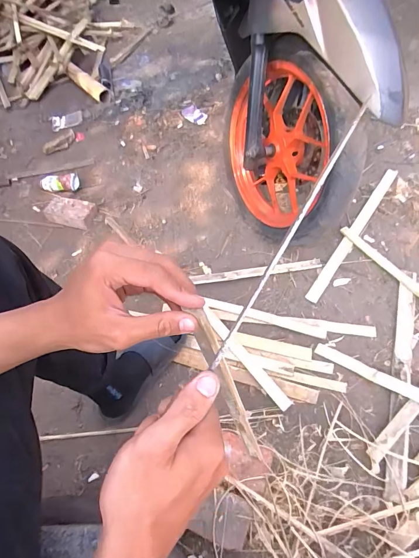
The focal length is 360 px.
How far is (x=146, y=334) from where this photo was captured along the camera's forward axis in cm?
28.5

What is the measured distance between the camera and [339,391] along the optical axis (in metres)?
0.789

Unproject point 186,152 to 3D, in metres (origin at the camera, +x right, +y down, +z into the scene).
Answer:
(-0.083, -0.462, 1.314)

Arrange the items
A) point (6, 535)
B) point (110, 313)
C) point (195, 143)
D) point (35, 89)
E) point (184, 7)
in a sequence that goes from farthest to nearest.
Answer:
point (184, 7) → point (35, 89) → point (195, 143) → point (6, 535) → point (110, 313)

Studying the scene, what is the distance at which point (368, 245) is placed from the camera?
1.007 m

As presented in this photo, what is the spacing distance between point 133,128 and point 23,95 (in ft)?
1.929

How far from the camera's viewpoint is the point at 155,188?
3.922 feet

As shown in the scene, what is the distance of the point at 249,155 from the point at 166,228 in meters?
0.384

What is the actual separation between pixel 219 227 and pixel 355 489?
2.456ft

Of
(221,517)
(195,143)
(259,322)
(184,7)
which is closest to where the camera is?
(221,517)

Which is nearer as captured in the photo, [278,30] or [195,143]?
[278,30]

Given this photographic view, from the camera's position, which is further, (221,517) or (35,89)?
(35,89)

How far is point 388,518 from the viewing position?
0.646m

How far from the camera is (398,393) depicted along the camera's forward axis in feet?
2.478

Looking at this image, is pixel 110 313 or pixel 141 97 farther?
pixel 141 97

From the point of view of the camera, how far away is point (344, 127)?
717mm

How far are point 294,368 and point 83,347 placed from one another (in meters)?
0.616

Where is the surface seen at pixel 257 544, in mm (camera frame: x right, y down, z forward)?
(87, 485, 653)

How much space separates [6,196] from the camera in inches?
50.99

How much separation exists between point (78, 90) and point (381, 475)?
5.701 ft

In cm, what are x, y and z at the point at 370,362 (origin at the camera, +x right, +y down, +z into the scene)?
(36.7, 19.2, 81.9)

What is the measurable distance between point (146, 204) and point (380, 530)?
1027 mm

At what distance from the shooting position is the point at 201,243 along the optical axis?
1.055 meters
